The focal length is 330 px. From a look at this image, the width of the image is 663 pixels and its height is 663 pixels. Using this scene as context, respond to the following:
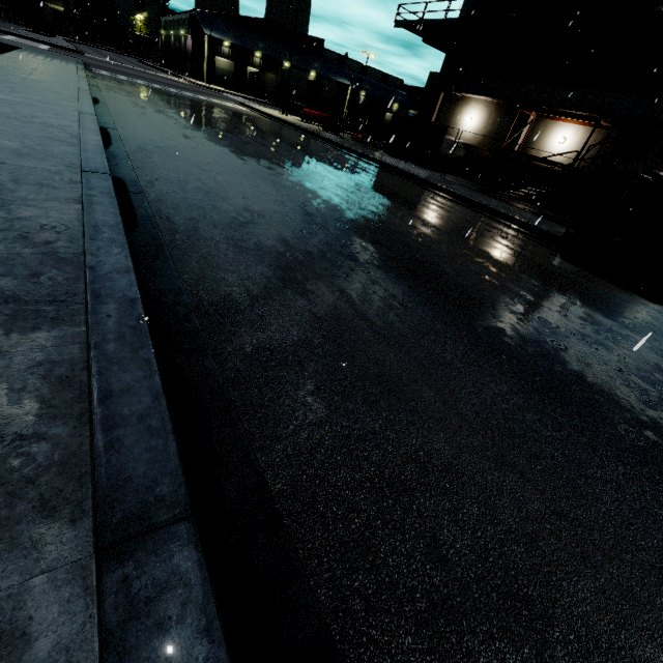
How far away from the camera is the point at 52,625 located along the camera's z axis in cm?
102

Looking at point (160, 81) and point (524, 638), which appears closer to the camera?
point (524, 638)

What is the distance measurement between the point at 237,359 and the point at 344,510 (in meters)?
1.35

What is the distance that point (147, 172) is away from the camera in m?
6.07

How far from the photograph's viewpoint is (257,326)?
118 inches

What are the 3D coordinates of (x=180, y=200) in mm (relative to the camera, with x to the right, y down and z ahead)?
(-2398, -2085, 5273)

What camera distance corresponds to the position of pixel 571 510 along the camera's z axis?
2189mm

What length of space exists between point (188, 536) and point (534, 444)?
2.54 m

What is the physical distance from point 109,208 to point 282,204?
3433 millimetres

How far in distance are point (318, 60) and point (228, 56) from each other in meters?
15.0

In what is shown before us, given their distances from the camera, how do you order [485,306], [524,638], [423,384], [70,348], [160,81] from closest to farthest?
1. [524,638]
2. [70,348]
3. [423,384]
4. [485,306]
5. [160,81]

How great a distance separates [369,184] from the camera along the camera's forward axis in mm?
11016

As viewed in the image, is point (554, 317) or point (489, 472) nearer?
point (489, 472)

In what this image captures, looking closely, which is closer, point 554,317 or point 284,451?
point 284,451

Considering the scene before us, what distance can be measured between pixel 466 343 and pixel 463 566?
2.41 metres

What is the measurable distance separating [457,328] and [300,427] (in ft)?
8.29

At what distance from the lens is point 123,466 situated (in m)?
1.44

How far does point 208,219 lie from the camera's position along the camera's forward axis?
4906 millimetres

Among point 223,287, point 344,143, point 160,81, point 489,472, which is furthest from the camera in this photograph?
point 160,81

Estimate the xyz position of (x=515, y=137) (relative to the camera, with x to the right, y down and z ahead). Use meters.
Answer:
(11.79, -12.45, 21.25)

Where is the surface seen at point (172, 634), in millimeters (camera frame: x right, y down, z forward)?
(-505, 963, 1054)

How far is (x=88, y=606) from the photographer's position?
1.08 m

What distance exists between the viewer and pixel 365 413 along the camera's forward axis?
245 cm
